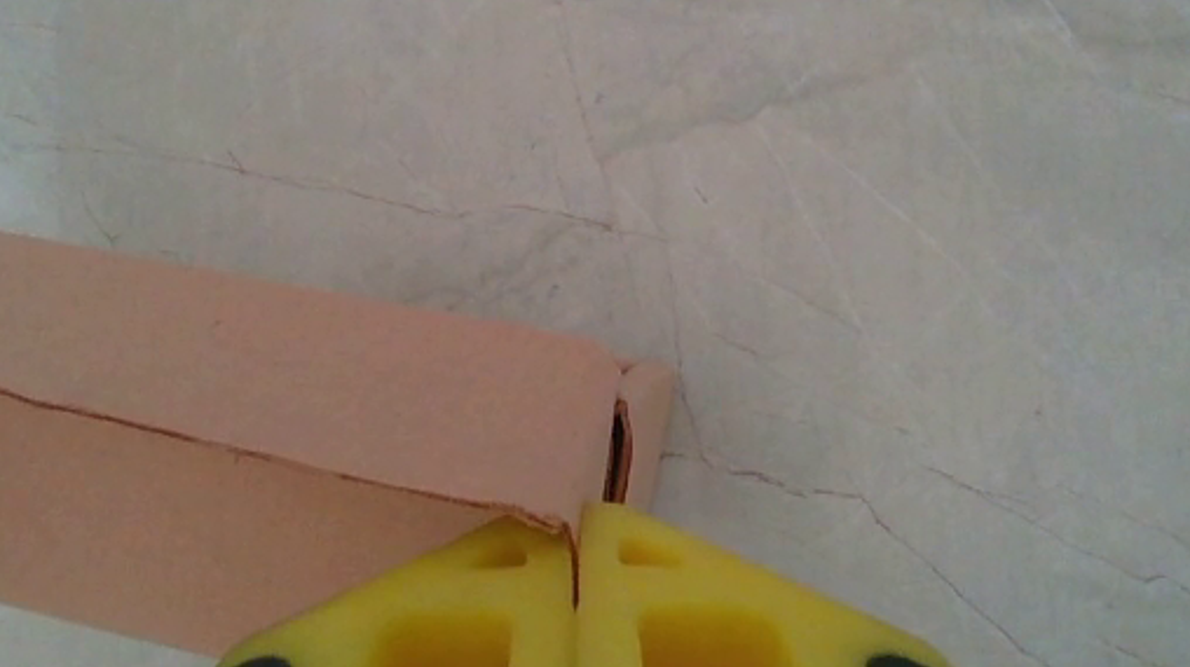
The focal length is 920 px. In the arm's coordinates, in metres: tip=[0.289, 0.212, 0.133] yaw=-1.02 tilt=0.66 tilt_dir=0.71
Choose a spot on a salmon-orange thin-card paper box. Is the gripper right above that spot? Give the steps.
Salmon-orange thin-card paper box: at (361, 420)
Going straight down, the gripper lands at: (636, 466)
Gap right in the picture ~ -0.021 m
Gap up in the picture ~ 0.013 m
Picture right, in the arm's axes = (cos(yaw), sin(yaw)) = (cos(-1.02), sin(-1.02)) = (0.523, -0.852)
Picture up, in the arm's axes = (-sin(yaw), cos(yaw)) = (0.852, 0.523)
Move = gap right * picture right + gap up * picture up = -0.021 * (0.523, -0.852) + 0.013 * (0.852, 0.523) = (0.000, 0.025) m
New position = tip + move = (0.289, 0.212) + (0.000, 0.025) = (0.289, 0.237) m
Length of the move = sqrt(0.000**2 + 0.025**2) = 0.025 m
Lined up (within 0.02 m)? 0.025 >= 0.02, so no
